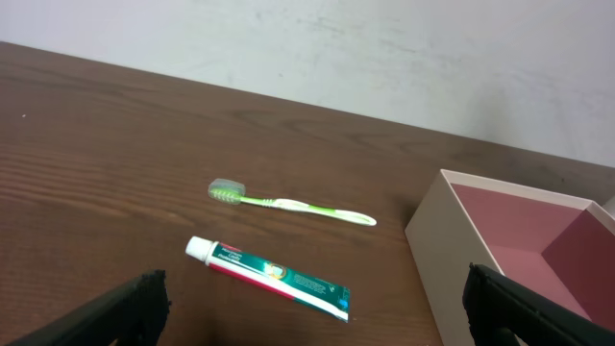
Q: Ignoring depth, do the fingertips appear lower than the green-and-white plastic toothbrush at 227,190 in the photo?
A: Yes.
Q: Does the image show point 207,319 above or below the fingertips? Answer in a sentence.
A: Point 207,319 appears below the fingertips in the image.
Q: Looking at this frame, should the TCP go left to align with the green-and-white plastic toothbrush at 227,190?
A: yes
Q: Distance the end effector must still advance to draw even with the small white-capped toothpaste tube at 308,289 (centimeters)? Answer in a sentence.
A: The small white-capped toothpaste tube at 308,289 lies ahead of the gripper tips, along the gripper axis, by 11.9 centimeters.
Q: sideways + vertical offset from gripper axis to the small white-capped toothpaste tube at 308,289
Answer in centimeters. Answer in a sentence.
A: The alignment correction needed for the small white-capped toothpaste tube at 308,289 in the tool frame is 0.1 centimeters to the left and 12.8 centimeters down.
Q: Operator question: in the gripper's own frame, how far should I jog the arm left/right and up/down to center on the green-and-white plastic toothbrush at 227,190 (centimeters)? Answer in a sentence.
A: The sideways and vertical offset from the gripper's axis to the green-and-white plastic toothbrush at 227,190 is 8.9 centimeters to the left and 9.1 centimeters down.
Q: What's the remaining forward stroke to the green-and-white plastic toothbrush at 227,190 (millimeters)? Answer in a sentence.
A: In the pointing direction, the distance still to close between the jaws and the green-and-white plastic toothbrush at 227,190 is 220 millimeters.
